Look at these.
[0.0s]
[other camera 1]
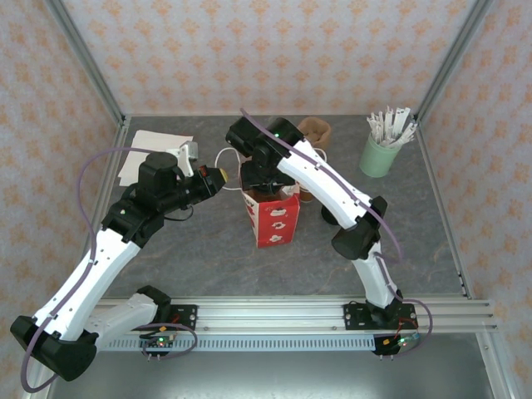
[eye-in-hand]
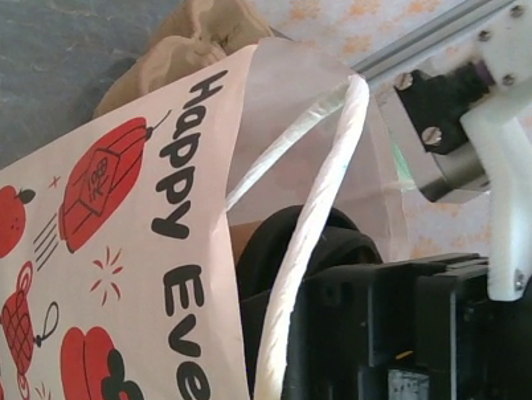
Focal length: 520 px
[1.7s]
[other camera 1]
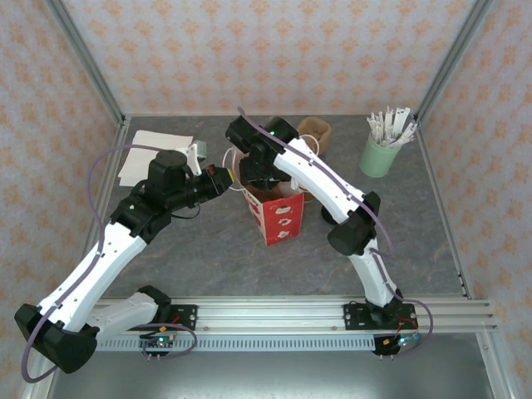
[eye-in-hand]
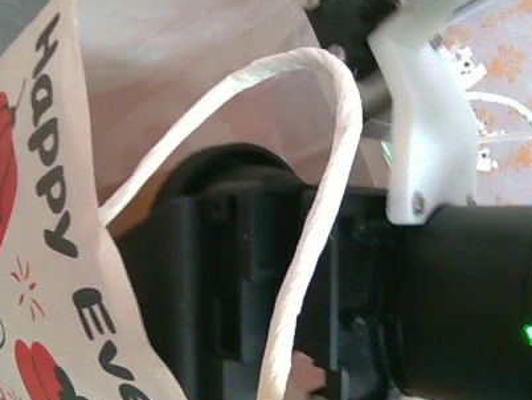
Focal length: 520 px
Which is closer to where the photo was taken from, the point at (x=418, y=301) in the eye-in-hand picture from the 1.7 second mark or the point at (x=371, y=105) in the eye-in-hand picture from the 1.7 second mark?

point at (x=418, y=301) in the eye-in-hand picture from the 1.7 second mark

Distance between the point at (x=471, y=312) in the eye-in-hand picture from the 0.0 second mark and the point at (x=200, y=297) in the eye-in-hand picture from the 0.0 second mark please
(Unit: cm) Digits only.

7.0

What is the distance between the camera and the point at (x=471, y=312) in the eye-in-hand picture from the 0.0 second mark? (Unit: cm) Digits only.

12.6

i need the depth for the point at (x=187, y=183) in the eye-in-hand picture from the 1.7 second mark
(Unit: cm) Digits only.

15.2

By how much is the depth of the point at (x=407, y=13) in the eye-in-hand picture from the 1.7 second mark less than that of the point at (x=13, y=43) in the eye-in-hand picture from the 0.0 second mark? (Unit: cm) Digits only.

29.1

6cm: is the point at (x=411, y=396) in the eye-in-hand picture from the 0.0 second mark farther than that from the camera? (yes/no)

Yes

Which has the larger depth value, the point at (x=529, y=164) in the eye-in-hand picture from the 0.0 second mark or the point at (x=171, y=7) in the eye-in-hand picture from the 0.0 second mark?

point at (x=171, y=7) in the eye-in-hand picture from the 0.0 second mark

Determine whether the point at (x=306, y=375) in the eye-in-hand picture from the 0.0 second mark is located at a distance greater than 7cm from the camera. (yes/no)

Yes

